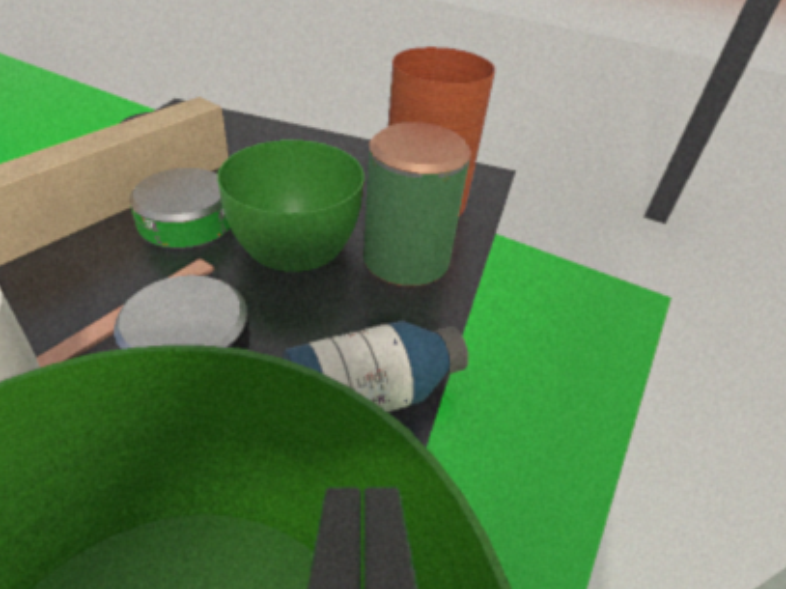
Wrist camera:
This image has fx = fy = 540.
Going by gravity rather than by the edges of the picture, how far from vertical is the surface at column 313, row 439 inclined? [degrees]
17
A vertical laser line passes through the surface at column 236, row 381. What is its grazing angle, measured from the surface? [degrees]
12
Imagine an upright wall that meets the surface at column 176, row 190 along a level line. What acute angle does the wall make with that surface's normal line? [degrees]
0
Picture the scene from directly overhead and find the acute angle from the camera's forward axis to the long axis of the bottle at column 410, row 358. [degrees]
62
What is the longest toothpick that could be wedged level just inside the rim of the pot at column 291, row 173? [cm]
11.3
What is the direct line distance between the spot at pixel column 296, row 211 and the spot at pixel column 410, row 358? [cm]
24.0
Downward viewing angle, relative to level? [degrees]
41
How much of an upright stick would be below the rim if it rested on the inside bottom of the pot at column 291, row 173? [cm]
6.6
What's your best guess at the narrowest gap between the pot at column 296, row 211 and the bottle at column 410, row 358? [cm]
9.8
